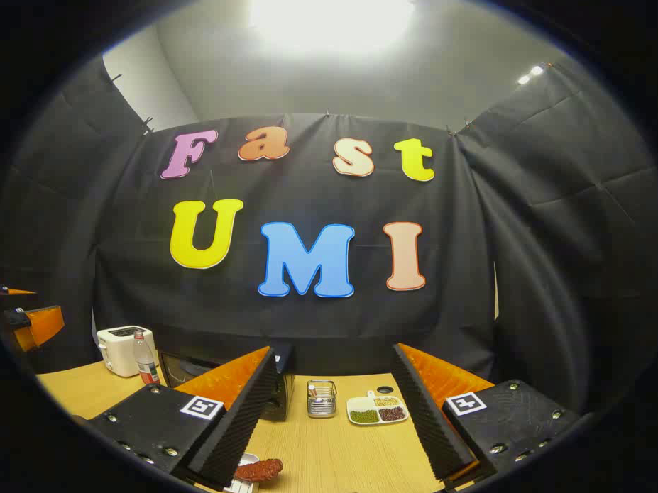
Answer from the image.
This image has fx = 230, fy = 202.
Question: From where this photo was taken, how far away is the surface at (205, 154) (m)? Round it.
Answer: 0.91 m

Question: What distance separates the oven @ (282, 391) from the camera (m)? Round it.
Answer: 0.41 m

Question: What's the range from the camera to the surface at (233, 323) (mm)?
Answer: 735 mm

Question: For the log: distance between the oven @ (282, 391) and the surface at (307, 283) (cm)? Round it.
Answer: 44 cm

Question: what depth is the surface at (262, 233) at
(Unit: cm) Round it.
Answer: 82 cm

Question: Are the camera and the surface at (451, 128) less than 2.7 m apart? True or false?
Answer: true

